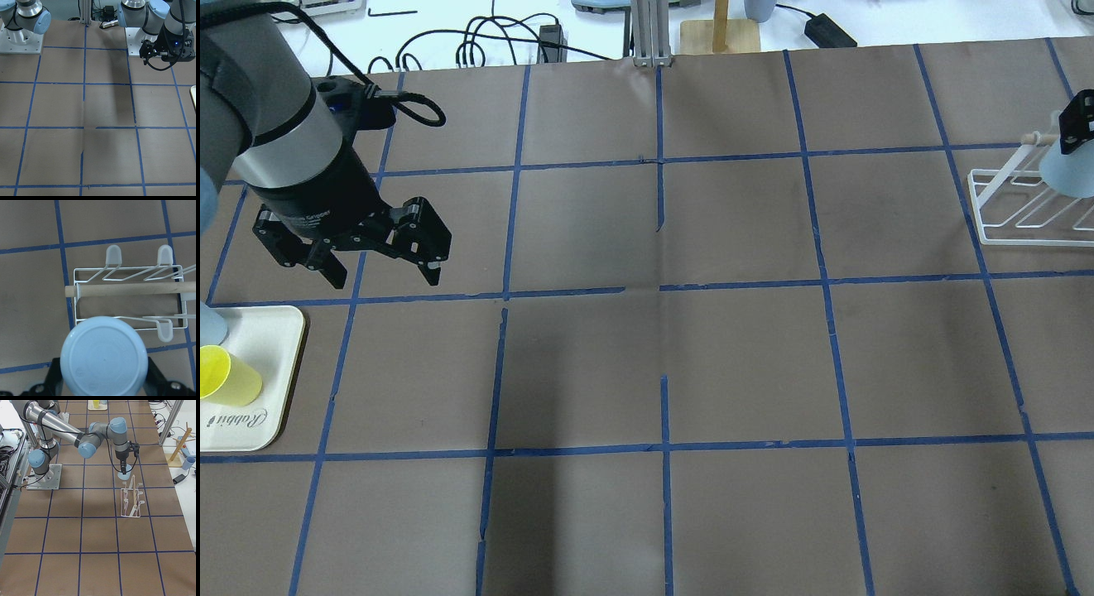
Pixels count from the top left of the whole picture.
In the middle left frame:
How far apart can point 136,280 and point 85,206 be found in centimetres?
19.5

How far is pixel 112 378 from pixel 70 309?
26.0cm

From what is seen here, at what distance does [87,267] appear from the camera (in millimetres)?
400

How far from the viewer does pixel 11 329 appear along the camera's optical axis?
370mm

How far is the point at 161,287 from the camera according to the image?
22.5 cm

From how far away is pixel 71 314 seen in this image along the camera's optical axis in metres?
0.39

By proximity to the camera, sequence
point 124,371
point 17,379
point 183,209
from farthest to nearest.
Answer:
point 183,209 → point 17,379 → point 124,371

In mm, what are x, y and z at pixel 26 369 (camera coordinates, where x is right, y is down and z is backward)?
(-141, 141, -366)

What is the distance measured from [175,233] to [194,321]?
7.76 inches

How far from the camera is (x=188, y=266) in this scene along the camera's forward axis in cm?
42.4

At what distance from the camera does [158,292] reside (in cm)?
22.9

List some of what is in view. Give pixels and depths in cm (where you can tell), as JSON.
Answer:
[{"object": "rack", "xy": [129, 273]}, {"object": "wooden rod", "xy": [135, 289], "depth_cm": 22.5}]

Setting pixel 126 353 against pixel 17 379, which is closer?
pixel 126 353

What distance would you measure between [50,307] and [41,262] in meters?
0.10

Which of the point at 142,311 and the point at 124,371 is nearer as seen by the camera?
the point at 124,371

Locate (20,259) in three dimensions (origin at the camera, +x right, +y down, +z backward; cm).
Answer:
(-16.1, -8.0, -38.6)

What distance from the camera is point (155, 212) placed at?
0.43 meters

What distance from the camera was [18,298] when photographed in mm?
378
